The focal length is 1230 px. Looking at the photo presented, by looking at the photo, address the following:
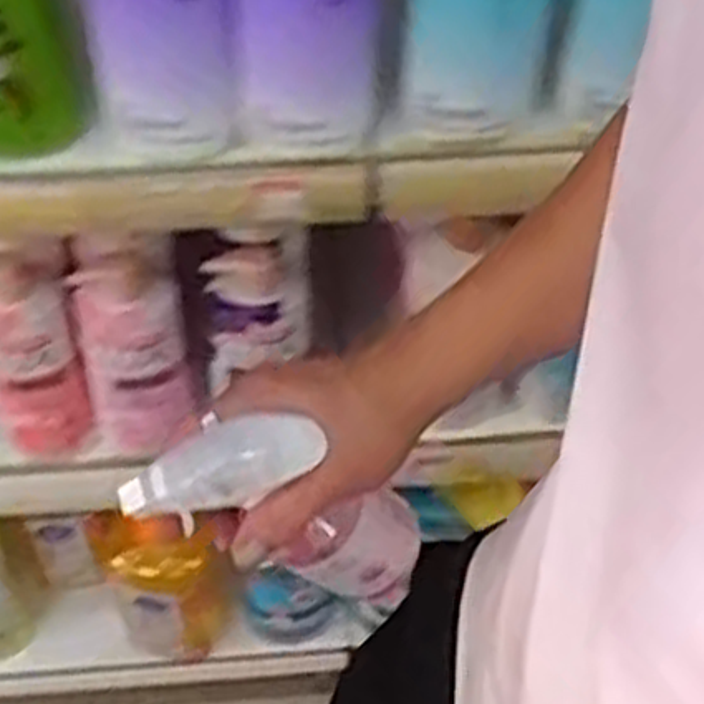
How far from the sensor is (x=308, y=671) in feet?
4.578

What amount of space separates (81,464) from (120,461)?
35 mm

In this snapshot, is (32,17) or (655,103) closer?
(655,103)

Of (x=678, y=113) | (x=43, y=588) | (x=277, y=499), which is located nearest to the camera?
(x=678, y=113)

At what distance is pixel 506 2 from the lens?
30.89 inches

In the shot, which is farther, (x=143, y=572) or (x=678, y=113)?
(x=143, y=572)

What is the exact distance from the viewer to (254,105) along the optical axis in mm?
799

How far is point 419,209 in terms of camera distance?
88.4 cm

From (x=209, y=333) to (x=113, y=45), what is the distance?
316 mm

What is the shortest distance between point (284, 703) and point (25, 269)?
2.321 feet

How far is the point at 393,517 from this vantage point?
646 millimetres

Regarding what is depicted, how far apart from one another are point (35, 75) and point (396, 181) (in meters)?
0.253

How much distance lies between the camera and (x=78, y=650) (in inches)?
52.82

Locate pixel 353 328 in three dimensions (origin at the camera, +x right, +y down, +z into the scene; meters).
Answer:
(0.001, -0.023, 1.214)

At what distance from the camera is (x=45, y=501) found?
116.2 centimetres

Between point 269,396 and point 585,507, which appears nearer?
point 585,507

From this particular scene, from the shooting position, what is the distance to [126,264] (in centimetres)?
97.0

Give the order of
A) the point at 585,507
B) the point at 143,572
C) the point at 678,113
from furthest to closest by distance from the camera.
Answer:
the point at 143,572
the point at 585,507
the point at 678,113

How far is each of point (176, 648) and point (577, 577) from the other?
949mm

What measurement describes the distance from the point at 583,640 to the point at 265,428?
0.662ft

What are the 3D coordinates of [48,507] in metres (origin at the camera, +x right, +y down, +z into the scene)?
(-0.292, 0.150, 1.173)

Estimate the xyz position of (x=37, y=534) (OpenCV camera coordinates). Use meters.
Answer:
(-0.335, 0.194, 1.294)

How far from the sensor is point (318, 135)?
82.5cm
